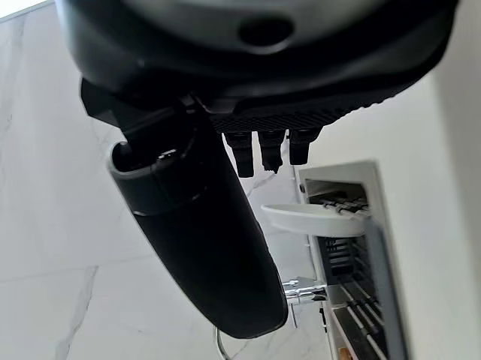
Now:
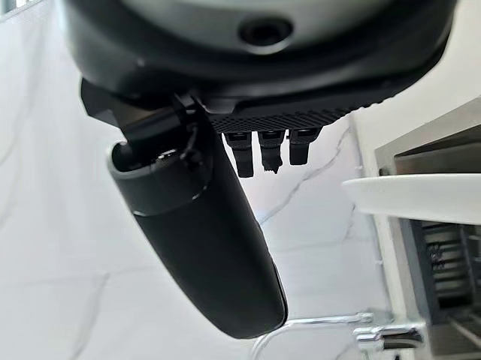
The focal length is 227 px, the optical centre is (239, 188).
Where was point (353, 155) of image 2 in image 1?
[289, 168]
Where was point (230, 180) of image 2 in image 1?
on the gripper
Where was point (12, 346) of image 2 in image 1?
[11, 332]
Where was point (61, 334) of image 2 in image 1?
[58, 318]
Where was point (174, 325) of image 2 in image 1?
[156, 301]
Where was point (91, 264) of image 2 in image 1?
[81, 259]
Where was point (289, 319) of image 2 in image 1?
hidden
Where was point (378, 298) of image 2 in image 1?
[306, 270]
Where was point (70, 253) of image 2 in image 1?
[61, 251]
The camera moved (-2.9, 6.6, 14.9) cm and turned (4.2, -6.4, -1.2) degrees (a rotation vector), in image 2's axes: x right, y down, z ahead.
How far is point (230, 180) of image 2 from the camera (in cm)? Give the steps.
Same point in image 1: it moves with the camera, so can't triangulate
Depth by eye ≈ 6.5 cm
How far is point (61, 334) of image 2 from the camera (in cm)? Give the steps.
Same point in image 1: (58, 318)
Lens distortion: small
Corrected for the turn = (58, 318) rotated by (-4.2, 6.4, 1.2) degrees = (87, 326)
Parallax in x = 87 - 61 = 26 px
Pixels from centre = 87 - 239 = -152 px
Depth = (focal length · move right - pixels from centre · move ahead) / parallax = (227 · (-2.9) - (-152) · 14.9) / 26 = (-658.3 - (-2264.8)) / 26 = 1606.5 / 26 = 61.8 cm
